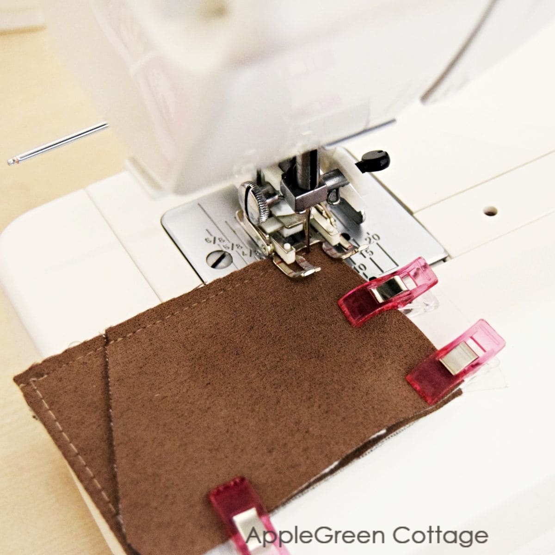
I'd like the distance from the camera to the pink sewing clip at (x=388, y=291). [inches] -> 10.3
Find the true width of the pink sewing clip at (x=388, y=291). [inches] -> 0.4
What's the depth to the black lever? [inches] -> 10.8
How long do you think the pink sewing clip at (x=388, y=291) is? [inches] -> 1.0
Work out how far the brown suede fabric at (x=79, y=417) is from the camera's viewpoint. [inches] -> 9.6
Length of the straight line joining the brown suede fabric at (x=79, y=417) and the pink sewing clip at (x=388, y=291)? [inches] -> 3.4
